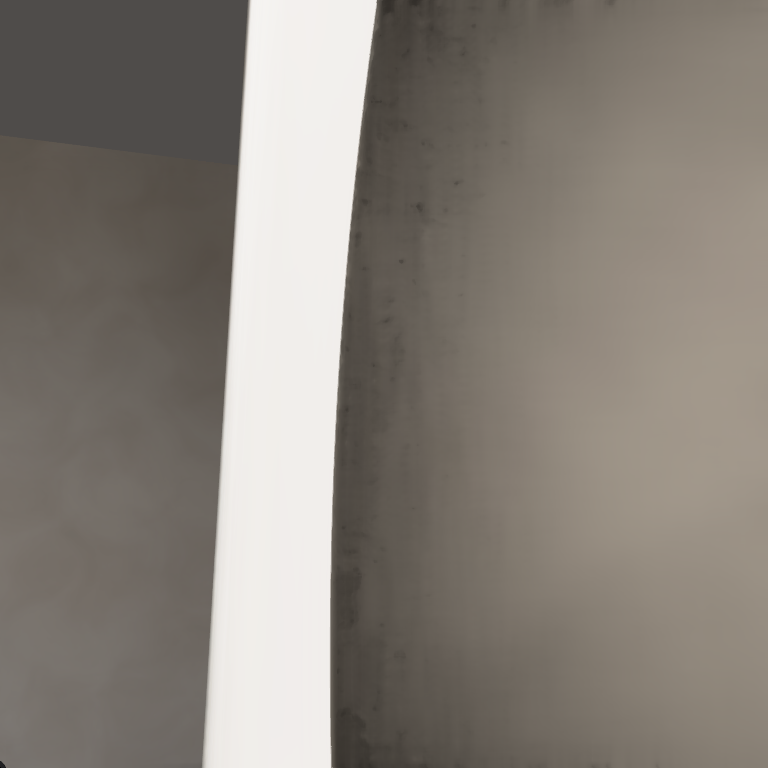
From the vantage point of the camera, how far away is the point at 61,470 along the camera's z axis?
3281mm

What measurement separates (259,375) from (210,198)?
367.5cm

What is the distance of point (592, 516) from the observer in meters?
0.14

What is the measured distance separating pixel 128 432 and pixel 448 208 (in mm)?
3375

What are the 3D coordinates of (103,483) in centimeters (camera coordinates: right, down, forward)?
(-134.5, 47.7, 332.0)

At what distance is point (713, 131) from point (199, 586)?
3574 mm

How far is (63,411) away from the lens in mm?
3297

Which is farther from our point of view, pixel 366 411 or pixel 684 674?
pixel 366 411

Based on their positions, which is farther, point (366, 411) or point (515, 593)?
point (366, 411)

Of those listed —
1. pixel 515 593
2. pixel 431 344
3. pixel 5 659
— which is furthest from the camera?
pixel 5 659

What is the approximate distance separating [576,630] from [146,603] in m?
3.55

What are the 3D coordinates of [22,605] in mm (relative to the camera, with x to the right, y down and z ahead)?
(-1677, 1027, 3212)

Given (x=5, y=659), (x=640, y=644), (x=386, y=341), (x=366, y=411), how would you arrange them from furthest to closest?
1. (x=5, y=659)
2. (x=366, y=411)
3. (x=386, y=341)
4. (x=640, y=644)

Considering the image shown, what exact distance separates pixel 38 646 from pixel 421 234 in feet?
11.79

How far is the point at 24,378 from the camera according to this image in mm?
3266

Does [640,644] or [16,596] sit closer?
[640,644]

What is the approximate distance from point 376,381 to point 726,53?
245 mm

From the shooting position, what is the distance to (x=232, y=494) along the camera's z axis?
0.15 m

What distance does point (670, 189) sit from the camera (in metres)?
0.12

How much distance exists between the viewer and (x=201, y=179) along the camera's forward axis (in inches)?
137.97

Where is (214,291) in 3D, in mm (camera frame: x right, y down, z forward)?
(-854, -466, 3489)

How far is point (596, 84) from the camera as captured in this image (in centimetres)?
14.7

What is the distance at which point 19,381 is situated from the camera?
10.698 ft
